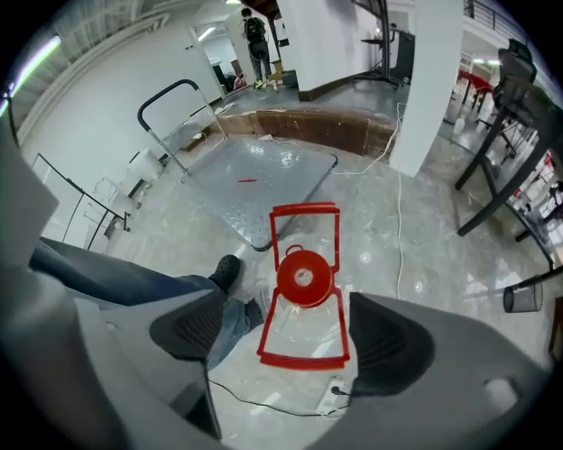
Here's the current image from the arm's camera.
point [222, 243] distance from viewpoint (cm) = 81.2
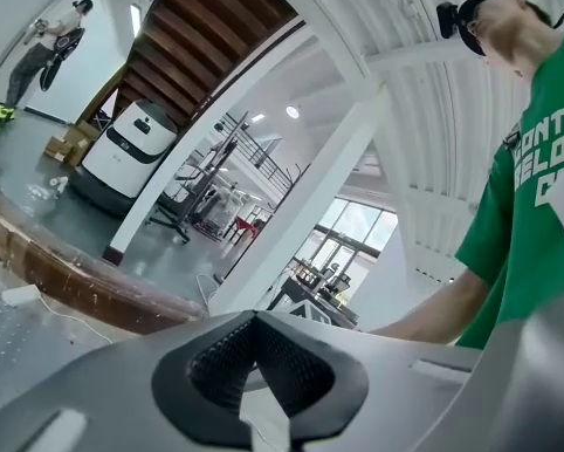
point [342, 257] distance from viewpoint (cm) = 630.9
